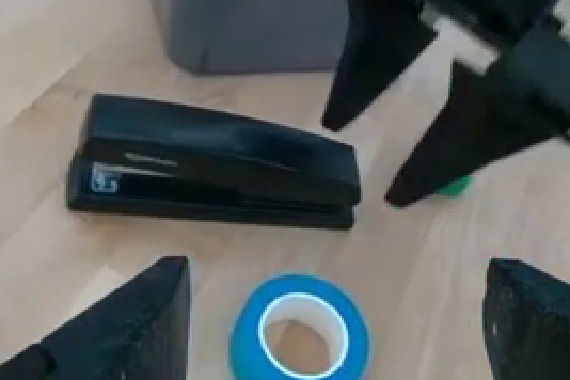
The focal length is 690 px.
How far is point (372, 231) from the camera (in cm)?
39.3
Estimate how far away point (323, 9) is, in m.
0.432
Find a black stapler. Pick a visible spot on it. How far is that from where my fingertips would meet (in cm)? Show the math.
Where the fingertips would meet: pixel (332, 280), depth: about 11.0 cm
Black stapler: pixel (216, 167), depth: about 34.4 cm
Ahead = object depth - fingertip depth = 34.4 - 11.0 = 23.4 cm
Right of the fingertips: about -3.6 cm
Down from the fingertips: about -1.5 cm
Total distance = sqrt(ahead^2 + right^2 + down^2) = sqrt(23.4^2 + (-3.6)^2 + (-1.5)^2) = 23.7 cm
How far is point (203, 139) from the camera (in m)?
0.339
